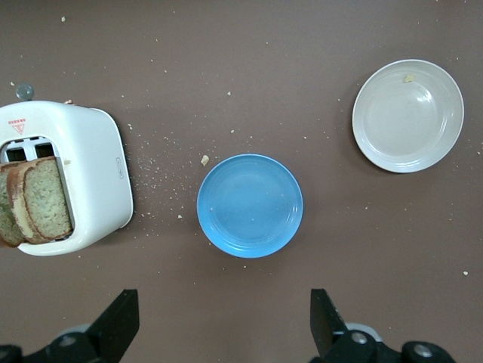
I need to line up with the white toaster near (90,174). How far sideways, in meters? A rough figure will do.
0.22 meters to the left
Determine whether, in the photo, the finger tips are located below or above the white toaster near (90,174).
below
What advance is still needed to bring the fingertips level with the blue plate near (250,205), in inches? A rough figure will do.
16 inches
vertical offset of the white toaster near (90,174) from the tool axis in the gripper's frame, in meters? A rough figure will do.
0.05 meters up
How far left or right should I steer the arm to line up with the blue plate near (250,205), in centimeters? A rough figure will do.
2 centimeters to the right
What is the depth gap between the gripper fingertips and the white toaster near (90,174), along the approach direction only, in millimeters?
271 millimeters
